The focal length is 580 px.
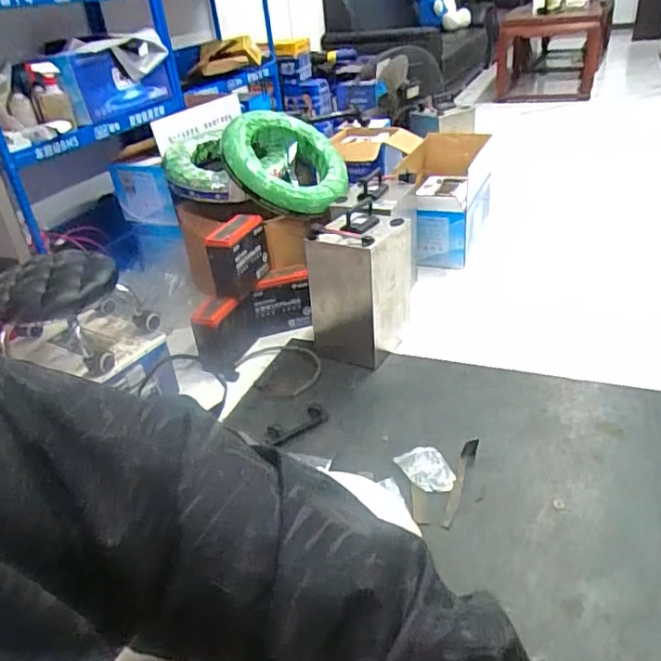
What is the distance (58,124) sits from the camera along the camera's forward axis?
5.133 feet

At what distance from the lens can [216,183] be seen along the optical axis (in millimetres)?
1573

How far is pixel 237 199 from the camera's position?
159.2 cm

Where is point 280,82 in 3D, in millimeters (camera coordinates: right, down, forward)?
(-225, -1126, 2647)

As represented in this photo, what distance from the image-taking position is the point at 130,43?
1711 mm

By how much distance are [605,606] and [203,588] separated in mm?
836

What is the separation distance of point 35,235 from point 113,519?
156.2 cm

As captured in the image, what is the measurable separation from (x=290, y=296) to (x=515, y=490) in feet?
2.597

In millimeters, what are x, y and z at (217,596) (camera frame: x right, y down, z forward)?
(-58, 138, 302)

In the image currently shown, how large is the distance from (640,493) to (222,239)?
40.89 inches

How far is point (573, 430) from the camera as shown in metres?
1.204

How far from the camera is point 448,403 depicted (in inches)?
52.44

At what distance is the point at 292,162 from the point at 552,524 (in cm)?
118.5

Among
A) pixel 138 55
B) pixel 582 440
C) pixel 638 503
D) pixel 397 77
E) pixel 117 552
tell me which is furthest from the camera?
pixel 397 77

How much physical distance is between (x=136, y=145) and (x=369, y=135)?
0.814 metres

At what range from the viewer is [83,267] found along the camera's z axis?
126.7 centimetres

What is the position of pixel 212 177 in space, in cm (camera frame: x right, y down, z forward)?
(-31.9, -41.1, 157.2)

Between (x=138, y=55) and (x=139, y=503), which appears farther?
(x=138, y=55)

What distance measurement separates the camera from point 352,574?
31.6cm

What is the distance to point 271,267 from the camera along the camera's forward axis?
1.605 m

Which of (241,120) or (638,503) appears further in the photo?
(241,120)

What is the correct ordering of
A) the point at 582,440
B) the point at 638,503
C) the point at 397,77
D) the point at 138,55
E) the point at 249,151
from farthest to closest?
the point at 397,77 > the point at 138,55 > the point at 249,151 > the point at 582,440 > the point at 638,503

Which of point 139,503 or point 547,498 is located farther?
point 547,498
